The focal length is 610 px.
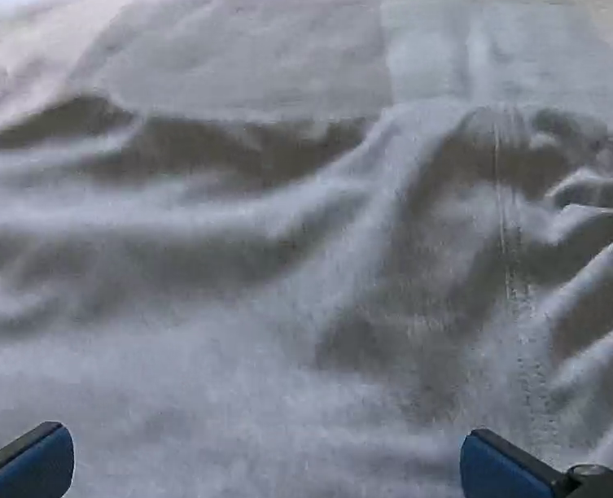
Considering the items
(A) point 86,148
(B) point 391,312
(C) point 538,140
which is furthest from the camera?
(A) point 86,148

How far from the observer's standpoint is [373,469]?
0.491 feet

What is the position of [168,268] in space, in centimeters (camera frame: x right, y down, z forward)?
(-5.1, 0.7, 22.2)

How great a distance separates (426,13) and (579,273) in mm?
318

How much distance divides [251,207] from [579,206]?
126 mm

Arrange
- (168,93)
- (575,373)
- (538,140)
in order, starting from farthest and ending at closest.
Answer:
(168,93) > (538,140) > (575,373)

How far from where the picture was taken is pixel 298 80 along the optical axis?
0.358 metres

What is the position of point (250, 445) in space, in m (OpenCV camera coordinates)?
(-0.015, 0.053, 0.159)

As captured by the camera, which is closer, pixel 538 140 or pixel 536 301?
pixel 536 301

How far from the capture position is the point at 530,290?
18.1 cm

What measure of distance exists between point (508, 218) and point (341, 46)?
23.4 cm

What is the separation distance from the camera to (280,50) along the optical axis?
15.77 inches

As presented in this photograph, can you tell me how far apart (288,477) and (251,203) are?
123 mm

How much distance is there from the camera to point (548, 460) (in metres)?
0.141

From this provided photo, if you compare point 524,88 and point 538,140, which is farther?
point 524,88

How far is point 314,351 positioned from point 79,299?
0.308 feet

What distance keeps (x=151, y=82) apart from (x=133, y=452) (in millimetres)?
288

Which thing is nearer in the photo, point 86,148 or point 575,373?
point 575,373

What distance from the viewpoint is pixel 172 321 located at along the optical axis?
0.202m

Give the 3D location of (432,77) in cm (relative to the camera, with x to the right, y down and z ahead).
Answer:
(7.5, -10.2, 34.7)

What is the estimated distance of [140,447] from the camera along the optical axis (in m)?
0.161

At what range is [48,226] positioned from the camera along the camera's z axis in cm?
25.1

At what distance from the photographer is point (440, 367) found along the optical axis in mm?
171
